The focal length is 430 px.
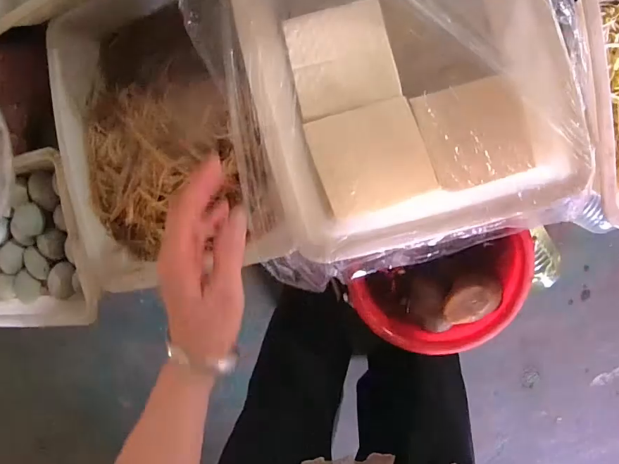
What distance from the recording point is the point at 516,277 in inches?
22.00

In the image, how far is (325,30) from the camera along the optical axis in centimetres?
40.8

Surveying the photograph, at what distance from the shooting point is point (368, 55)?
0.401 meters

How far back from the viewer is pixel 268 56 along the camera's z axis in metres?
0.378

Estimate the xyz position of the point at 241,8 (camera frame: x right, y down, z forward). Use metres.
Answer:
(-0.069, -0.205, 0.363)

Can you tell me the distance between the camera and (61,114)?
1.379 ft

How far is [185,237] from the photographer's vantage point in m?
0.301

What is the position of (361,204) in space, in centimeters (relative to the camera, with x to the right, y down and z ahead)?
(5.2, -2.8, 43.2)

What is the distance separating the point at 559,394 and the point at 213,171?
1113mm

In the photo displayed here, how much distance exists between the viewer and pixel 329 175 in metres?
0.425

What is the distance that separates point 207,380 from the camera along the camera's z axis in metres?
0.319

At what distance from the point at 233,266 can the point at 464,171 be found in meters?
0.259

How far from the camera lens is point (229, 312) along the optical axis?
0.306 m

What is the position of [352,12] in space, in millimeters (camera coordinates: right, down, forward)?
(40, -223, 400)
